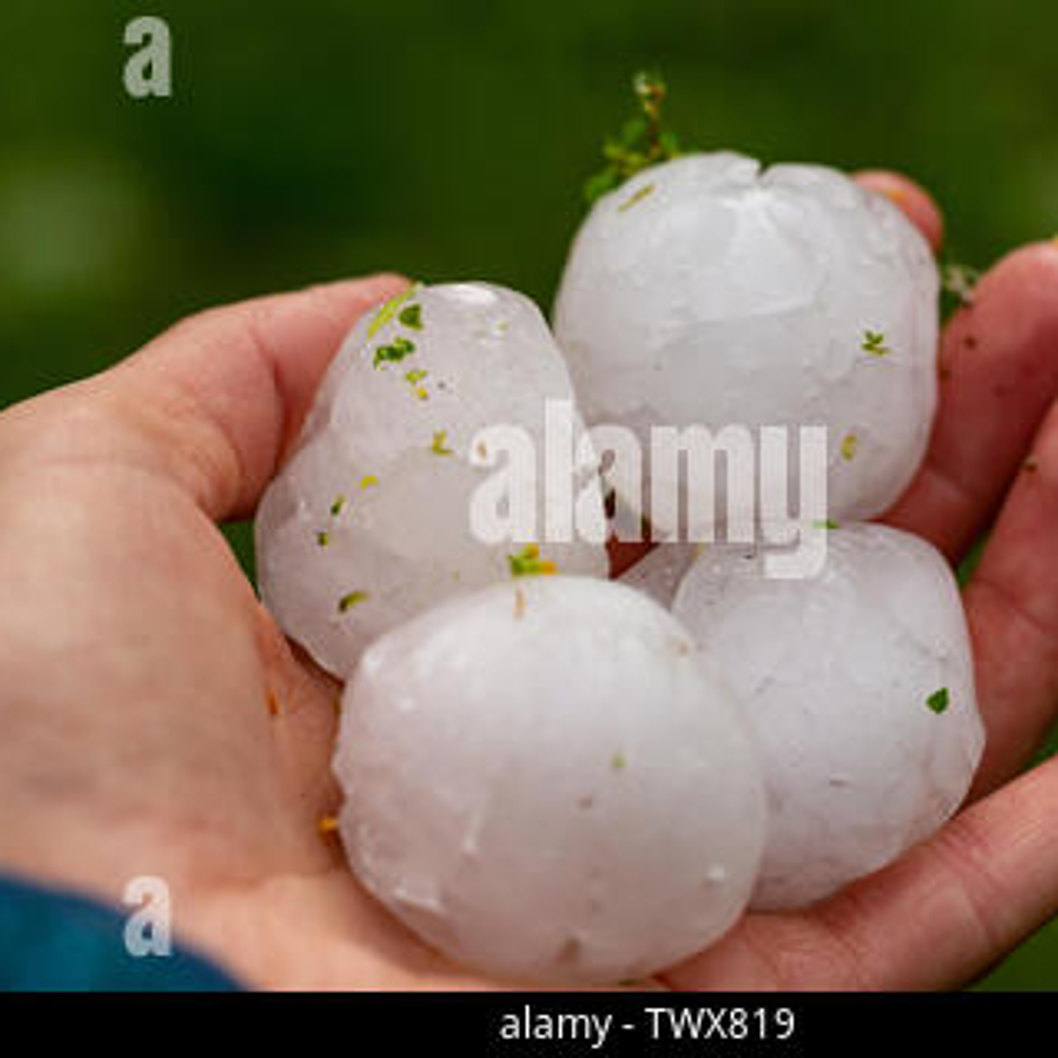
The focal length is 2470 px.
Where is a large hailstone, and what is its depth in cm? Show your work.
Pixel: (550, 781)
Edge pixels: (352, 679), (748, 887)
Size in the image = √((748 − 352)² + (887 − 679)²) = 447 px
Physical size ≈ 4.0 cm
Distance = focal length × physical size / size in the image = 2470 × 4.0 / 447 = 22.1 cm
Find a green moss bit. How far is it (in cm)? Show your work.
Pixel: (636, 140)
Edge pixels: (590, 203), (666, 87)
Size in the image = √((666 − 590)² + (203 − 87)²) = 139 px
Physical size ≈ 1.6 cm
Distance = focal length × physical size / size in the image = 2470 × 1.6 / 139 = 28.4 cm
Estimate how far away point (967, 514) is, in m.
0.287
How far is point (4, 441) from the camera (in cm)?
23.5
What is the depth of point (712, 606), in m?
0.247
